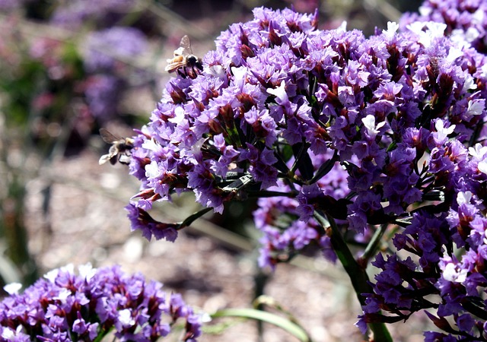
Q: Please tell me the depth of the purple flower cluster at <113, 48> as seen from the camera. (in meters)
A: 1.38 m
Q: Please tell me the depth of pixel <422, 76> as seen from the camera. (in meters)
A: 0.57 m
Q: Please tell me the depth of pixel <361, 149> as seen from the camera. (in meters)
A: 0.55 m
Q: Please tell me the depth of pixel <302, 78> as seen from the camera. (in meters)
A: 0.56 m
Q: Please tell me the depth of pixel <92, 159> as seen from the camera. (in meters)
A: 1.34 m
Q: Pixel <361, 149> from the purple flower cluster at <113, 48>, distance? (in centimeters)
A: 88 cm
